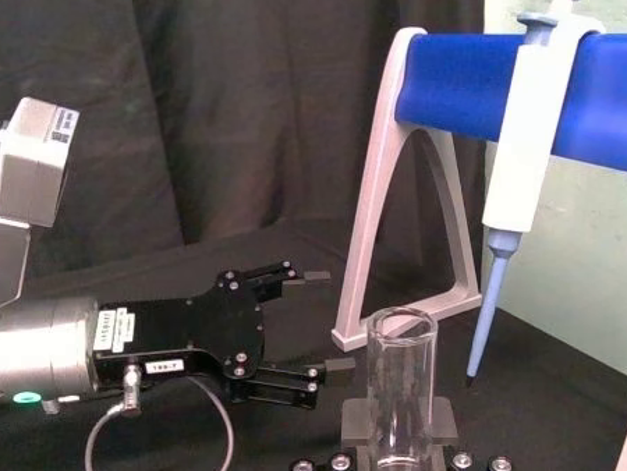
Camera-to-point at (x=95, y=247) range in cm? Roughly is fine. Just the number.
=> 73
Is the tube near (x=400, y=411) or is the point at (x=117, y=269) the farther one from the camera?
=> point at (x=117, y=269)
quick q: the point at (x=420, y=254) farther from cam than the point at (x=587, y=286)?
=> Yes
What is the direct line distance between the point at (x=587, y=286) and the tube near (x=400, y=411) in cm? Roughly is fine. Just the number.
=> 78
